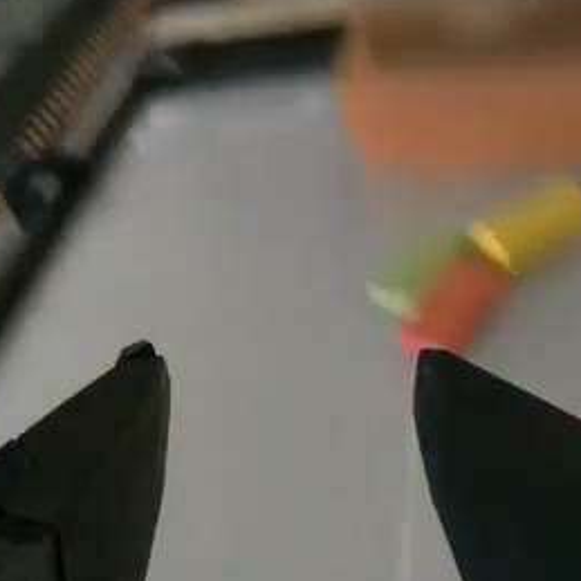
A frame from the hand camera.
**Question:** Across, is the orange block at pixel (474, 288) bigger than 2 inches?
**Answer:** Nope

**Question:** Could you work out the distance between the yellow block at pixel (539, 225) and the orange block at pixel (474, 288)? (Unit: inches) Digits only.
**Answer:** 2.1

